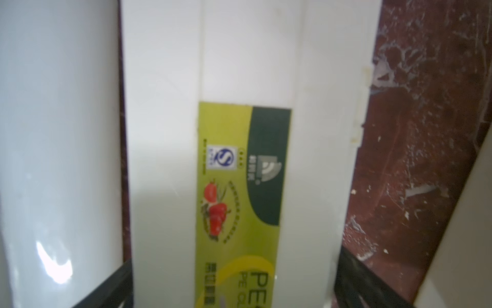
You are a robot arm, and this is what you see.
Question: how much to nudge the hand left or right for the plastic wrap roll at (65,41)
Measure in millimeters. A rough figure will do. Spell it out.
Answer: left: one hundred twenty-seven millimetres

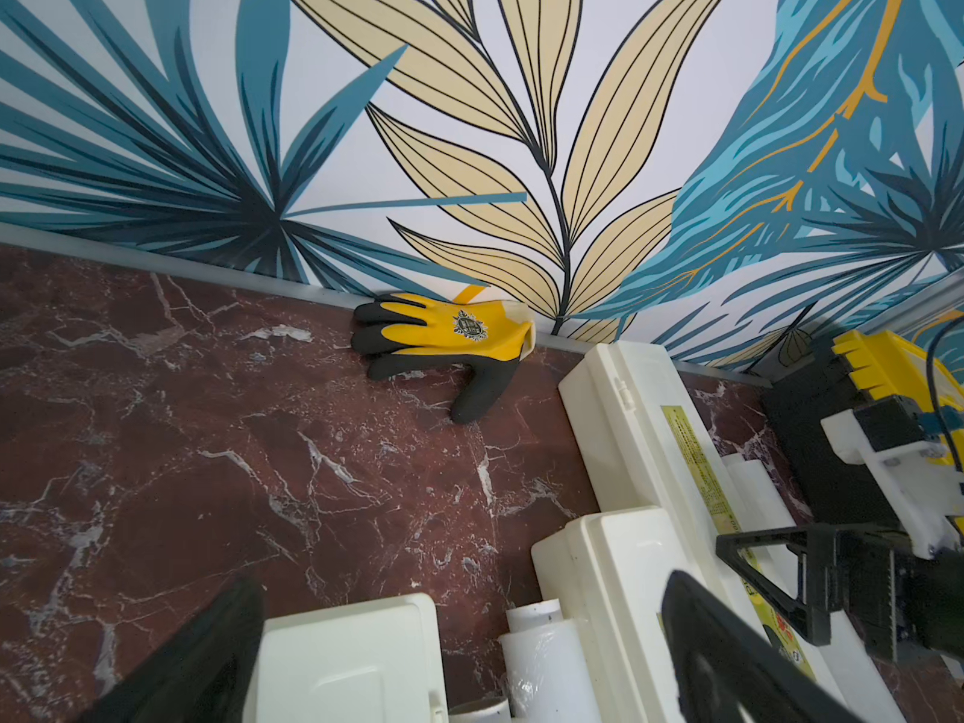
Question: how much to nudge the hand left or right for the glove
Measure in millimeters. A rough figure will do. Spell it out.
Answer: left: thirty-six millimetres

